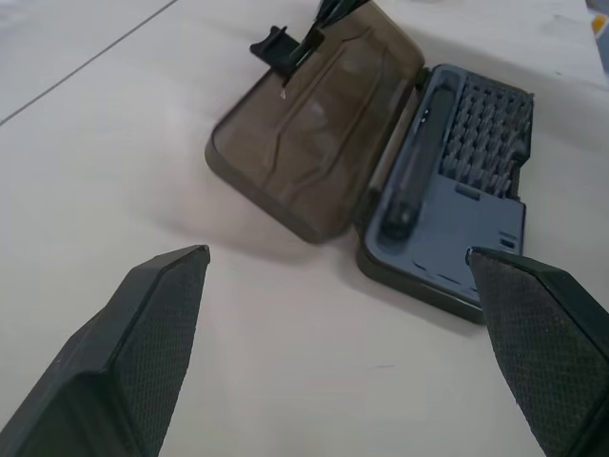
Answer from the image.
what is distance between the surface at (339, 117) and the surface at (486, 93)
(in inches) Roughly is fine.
5 in

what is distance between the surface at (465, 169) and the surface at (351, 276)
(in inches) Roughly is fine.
4 in

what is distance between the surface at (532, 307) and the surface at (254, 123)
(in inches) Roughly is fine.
7 in

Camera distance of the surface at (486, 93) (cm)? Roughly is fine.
27 cm

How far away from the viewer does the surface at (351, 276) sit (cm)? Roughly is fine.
19 cm

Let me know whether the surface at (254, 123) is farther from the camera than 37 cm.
no

